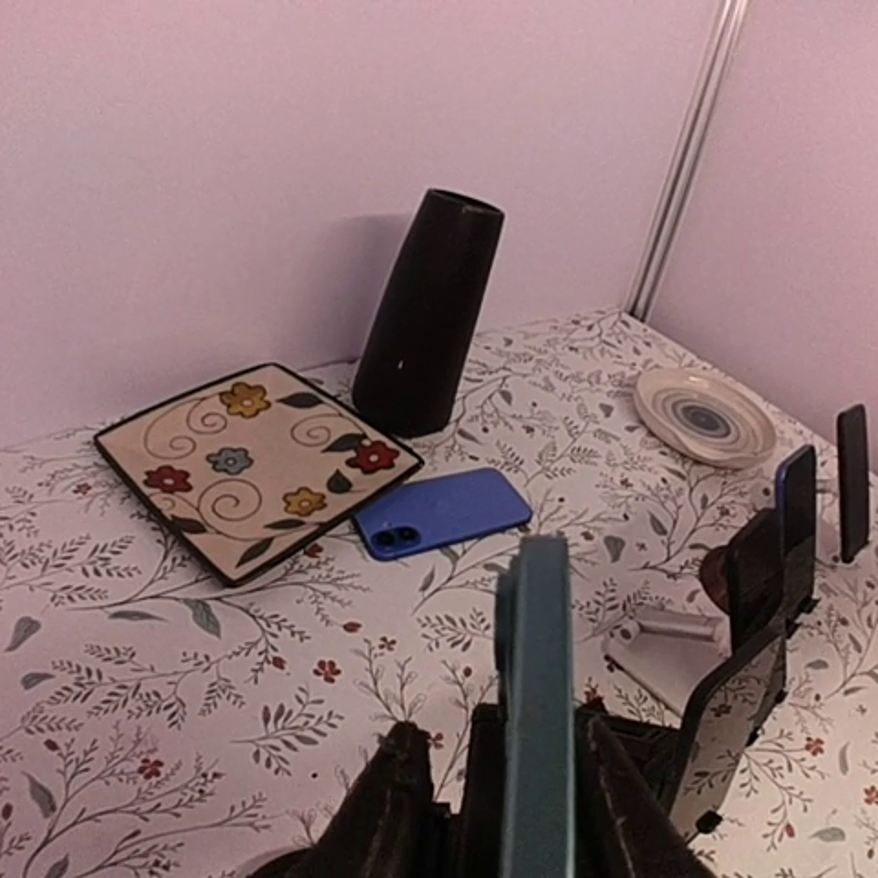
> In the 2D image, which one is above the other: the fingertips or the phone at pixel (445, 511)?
In the 2D image, the phone at pixel (445, 511) is above the fingertips.
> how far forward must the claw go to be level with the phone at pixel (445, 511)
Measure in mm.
Around 362 millimeters forward.
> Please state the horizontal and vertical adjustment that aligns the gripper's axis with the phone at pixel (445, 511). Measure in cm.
Shift 4.5 centimeters to the left and 18.8 centimeters down.
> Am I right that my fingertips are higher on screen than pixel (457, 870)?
Yes.
